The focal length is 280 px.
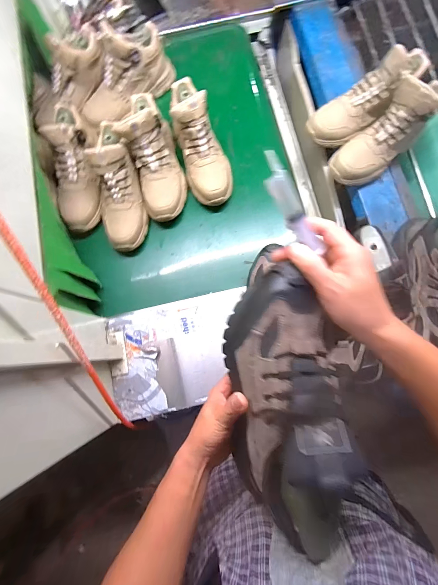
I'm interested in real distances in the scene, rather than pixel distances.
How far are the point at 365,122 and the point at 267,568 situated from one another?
34.36 inches

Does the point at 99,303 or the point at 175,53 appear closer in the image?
the point at 99,303

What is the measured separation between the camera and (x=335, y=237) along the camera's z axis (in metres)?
0.296

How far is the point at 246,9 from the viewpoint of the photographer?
2.990 ft

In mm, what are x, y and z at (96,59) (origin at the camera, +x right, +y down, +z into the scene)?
(-310, -589, 720)

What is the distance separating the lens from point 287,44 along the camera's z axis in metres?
0.923

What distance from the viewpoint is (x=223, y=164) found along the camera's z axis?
0.702 meters

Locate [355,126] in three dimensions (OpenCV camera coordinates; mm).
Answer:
(339, -409, 704)

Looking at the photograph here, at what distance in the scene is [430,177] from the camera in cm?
78.0

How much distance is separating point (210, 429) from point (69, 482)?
1.045 meters

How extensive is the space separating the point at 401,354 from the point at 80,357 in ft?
1.385

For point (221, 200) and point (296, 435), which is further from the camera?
point (221, 200)

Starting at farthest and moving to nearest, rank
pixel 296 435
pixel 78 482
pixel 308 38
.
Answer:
pixel 78 482
pixel 308 38
pixel 296 435

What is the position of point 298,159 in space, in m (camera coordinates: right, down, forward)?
(0.244, -0.407, 0.874)

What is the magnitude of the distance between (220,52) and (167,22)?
182 millimetres

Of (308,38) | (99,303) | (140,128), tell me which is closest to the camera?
(140,128)

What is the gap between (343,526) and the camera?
0.978 ft

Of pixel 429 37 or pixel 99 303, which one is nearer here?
pixel 99 303

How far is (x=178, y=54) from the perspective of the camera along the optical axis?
34.04 inches

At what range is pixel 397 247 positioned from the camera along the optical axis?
0.668 m

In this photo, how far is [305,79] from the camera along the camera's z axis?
86.5 centimetres

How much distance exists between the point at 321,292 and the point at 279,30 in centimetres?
120.0

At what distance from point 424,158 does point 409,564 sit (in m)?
0.912
